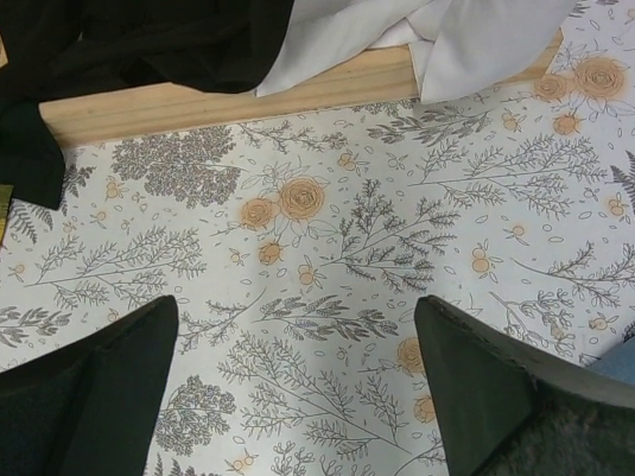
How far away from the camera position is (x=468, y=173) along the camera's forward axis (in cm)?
39.7

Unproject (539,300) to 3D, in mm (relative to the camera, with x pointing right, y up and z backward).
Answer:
(169, -48, -357)

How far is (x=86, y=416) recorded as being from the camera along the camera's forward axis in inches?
3.30

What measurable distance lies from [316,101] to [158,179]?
161mm

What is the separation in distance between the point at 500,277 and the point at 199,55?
305 mm

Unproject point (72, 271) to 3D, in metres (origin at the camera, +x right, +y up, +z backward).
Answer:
(-0.218, -0.030, -0.403)

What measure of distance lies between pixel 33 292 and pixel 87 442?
378 mm

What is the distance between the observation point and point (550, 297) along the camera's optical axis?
35.7cm

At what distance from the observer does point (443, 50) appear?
0.321m

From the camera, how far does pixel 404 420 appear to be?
338 millimetres

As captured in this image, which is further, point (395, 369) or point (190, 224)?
point (190, 224)

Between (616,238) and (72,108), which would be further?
(72,108)

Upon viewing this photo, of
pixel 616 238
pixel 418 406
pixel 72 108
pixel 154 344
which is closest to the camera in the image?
pixel 154 344

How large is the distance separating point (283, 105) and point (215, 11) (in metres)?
0.122

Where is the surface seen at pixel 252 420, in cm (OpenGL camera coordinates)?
(-5.0, -13.9, -34.7)

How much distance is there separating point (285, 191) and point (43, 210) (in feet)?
0.760

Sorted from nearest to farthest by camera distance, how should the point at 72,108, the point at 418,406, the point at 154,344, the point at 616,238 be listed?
the point at 154,344, the point at 418,406, the point at 616,238, the point at 72,108

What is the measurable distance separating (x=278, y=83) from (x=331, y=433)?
27.2cm

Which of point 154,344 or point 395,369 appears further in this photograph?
point 395,369

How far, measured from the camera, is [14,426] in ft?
0.207

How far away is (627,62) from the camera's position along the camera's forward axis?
418 millimetres

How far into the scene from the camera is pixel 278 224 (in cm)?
39.8

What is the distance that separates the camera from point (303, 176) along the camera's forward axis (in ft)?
1.349
